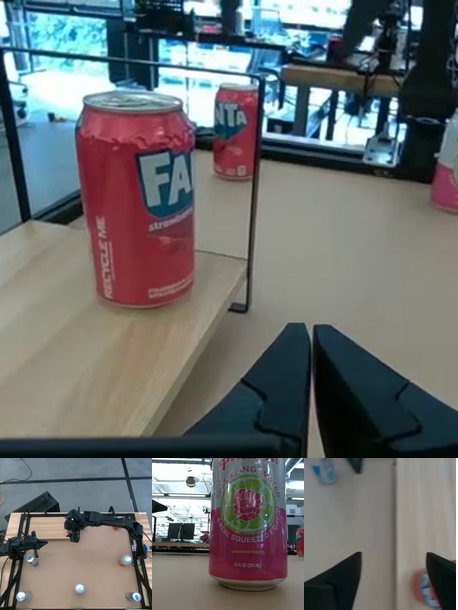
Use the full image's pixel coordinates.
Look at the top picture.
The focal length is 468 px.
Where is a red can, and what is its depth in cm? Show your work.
Location: (137, 198)
Edges: (134, 91), (137, 307)
Size in the image = √((137 - 134)² + (307 - 91)²) = 216 px
Actual size ≈ 12.8 cm
Distance from the camera = focal length · actual size / size in the image = 468 · 12.8 / 216 = 27.7 cm
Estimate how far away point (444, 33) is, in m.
0.60
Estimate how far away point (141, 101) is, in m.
0.26
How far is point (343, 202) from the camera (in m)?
0.64
